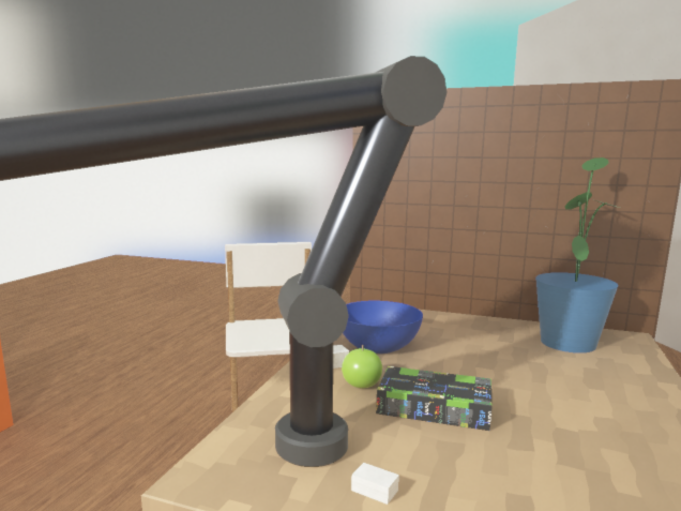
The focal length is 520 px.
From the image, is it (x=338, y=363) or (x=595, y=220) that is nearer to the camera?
(x=338, y=363)

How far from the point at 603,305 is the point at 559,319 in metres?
0.082

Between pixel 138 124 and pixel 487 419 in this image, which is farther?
pixel 487 419

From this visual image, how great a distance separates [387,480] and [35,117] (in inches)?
20.92

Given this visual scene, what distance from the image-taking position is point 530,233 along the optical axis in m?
1.221

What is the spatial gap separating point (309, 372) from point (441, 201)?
29.03 inches

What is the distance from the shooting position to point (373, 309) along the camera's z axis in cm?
113.9

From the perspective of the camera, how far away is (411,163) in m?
1.277

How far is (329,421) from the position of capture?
67.1 centimetres

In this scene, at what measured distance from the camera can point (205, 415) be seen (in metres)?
2.564

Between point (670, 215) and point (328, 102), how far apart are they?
89.7 centimetres

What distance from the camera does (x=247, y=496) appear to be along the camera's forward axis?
0.592m

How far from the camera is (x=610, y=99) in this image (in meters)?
1.127

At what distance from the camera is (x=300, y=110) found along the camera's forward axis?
0.567m

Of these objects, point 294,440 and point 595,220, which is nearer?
point 294,440

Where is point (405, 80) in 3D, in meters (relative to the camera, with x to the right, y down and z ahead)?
(0.071, -0.192, 0.592)

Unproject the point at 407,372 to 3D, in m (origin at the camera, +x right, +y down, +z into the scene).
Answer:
(0.109, 0.190, 0.851)
